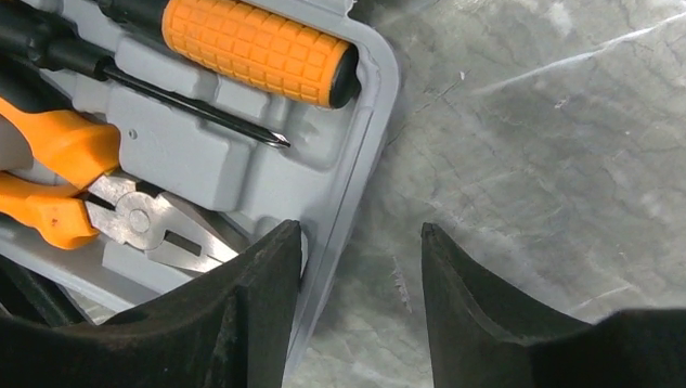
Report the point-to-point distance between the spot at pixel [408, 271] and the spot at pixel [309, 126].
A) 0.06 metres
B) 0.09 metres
A)

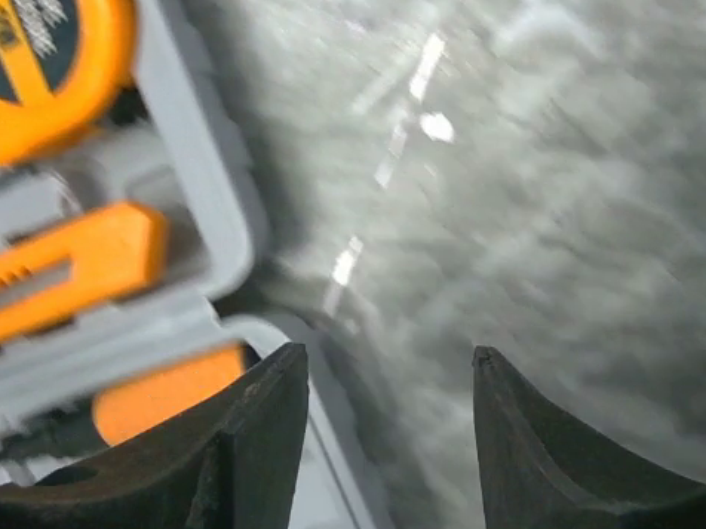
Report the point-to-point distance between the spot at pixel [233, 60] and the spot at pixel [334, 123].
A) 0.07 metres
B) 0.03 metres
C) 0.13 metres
B)

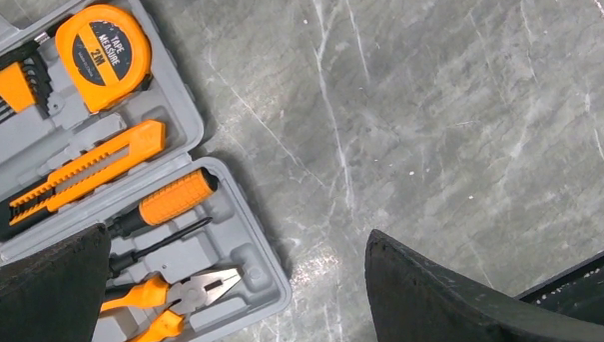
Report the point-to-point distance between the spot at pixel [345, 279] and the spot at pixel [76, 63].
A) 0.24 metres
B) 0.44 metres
A)

